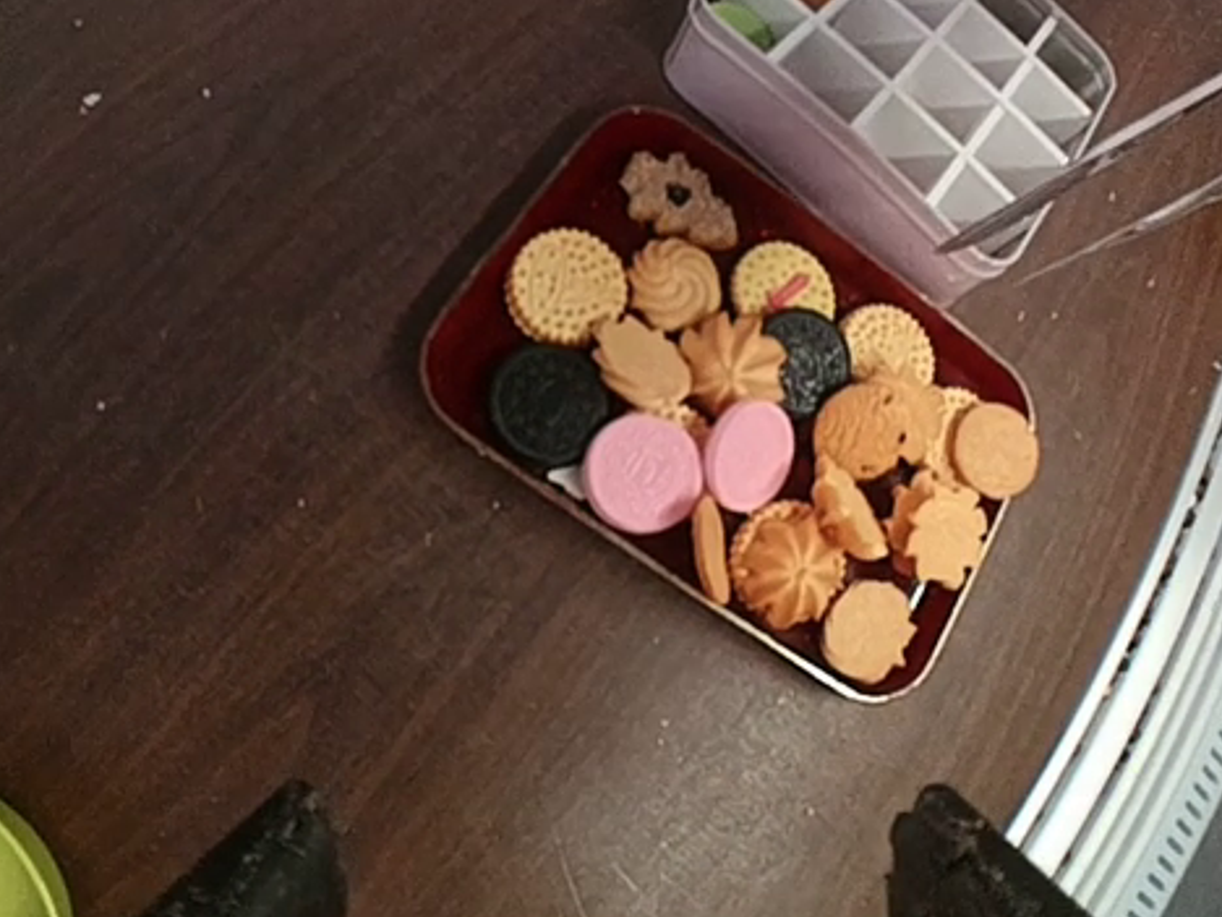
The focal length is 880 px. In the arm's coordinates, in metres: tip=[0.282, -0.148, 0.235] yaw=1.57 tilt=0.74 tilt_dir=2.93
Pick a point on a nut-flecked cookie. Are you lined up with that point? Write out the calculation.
Nut-flecked cookie: pixel (565, 288)
Spot straight below the gripper: (493, 702)
Offset right in the picture ≈ 0.021 m
Offset up in the picture ≈ 0.159 m
Picture right, in the arm's axes = (cos(yaw), sin(yaw)) = (cos(1.57), sin(1.57)) = (0.001, 1.000)
Picture up, in the arm's axes = (-sin(yaw), cos(yaw)) = (-1.000, 0.001)
Move = offset right × picture right + offset up × picture up = 0.021 × (0.001, 1.000) + 0.159 × (-1.000, 0.001) = (-0.159, 0.021) m
Goal = tip + move = (0.282, -0.148) + (-0.159, 0.021) = (0.123, -0.127) m
Length of the move = √((-0.159)² + 0.021²) = 0.160 m
Lined up (within 0.02 m)? 0.160 ≥ 0.02, so no
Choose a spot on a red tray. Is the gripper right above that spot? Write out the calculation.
Red tray: pixel (580, 197)
Spot straight below the gripper: (493, 702)
Offset right in the picture ≈ 0.028 m
Offset up in the picture ≈ 0.205 m
Picture right, in the arm's axes = (cos(yaw), sin(yaw)) = (cos(1.57), sin(1.57)) = (0.001, 1.000)
Picture up, in the arm's axes = (-sin(yaw), cos(yaw)) = (-1.000, 0.001)
Move = offset right × picture right + offset up × picture up = 0.028 × (0.001, 1.000) + 0.205 × (-1.000, 0.001) = (-0.205, 0.028) m
Goal = tip + move = (0.282, -0.148) + (-0.205, 0.028) = (0.077, -0.120) m
Length of the move = √((-0.205)² + 0.028²) = 0.207 m
Lined up (within 0.02 m)? 0.207 ≥ 0.02, so no
